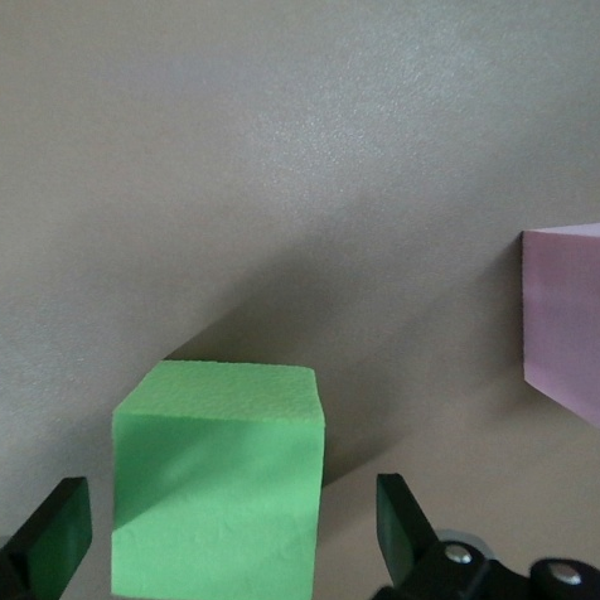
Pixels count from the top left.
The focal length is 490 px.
How far across, left or right, is the pink block near (595, 277) from the jaws?
For the pink block near (595, 277): 109 mm right.

Measure the gap from the fingertips to the green block near (219, 441).
About 34 mm.

Vertical misalignment, gripper frame, to the pink block near (595, 277): how much and which way?
Just 69 mm up.

